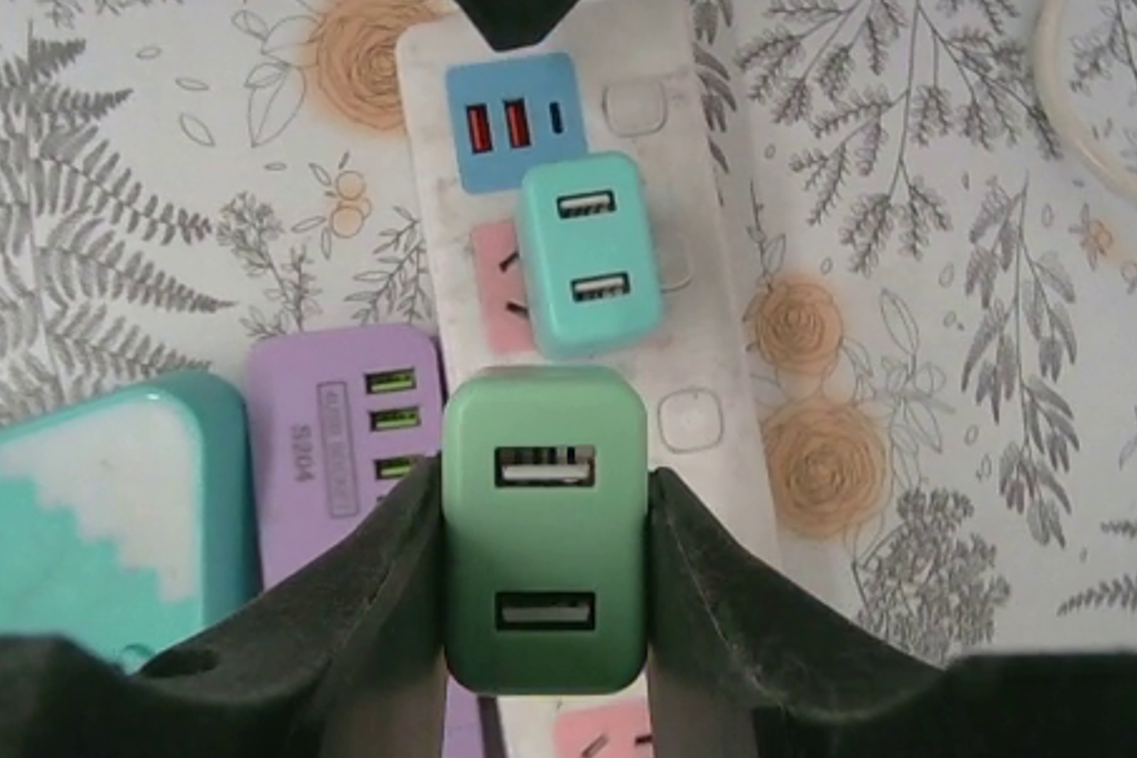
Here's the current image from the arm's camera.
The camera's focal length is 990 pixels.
the boxy mid-green plastic charger plug width, estimated ... 2 cm
d(the boxy mid-green plastic charger plug at 543,458, the long white plastic power strip at 576,751) ... 15 cm
the boxy mid-green plastic charger plug depth ... 12 cm
the boxy mid-green plastic charger plug actual length ... 4 cm
viewer distance to the long white plastic power strip ... 25 cm
